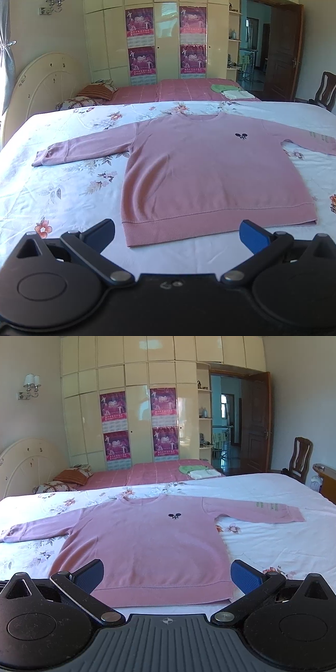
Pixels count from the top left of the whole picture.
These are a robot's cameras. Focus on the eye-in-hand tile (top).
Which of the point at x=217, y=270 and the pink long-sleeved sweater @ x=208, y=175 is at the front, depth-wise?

The point at x=217, y=270.

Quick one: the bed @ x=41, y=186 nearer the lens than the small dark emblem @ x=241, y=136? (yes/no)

Yes.

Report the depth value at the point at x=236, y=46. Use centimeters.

~255.4cm.

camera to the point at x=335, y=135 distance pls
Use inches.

~23.7in.

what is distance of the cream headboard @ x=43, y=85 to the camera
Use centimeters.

~129.1cm.

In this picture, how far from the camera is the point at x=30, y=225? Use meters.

~0.322m.

